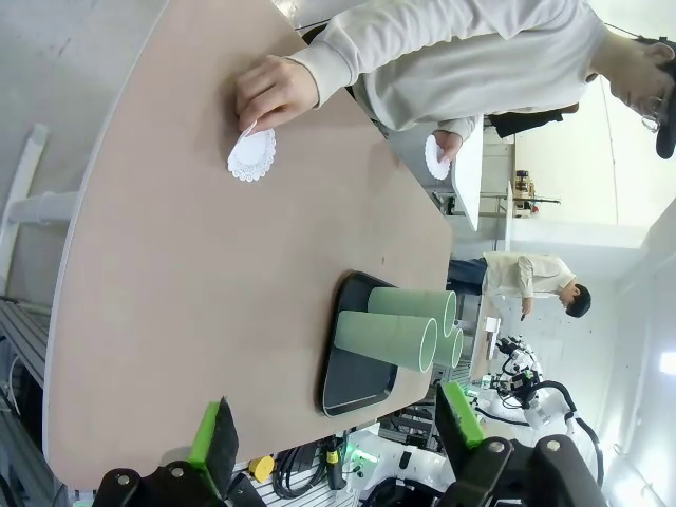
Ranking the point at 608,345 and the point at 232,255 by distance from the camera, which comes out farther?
the point at 608,345
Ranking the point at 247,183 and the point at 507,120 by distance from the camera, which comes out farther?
the point at 507,120
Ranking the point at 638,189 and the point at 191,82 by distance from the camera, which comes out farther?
the point at 638,189
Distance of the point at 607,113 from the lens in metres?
4.07 meters
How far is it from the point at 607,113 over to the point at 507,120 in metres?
1.78 meters
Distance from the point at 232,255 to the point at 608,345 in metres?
5.16 meters
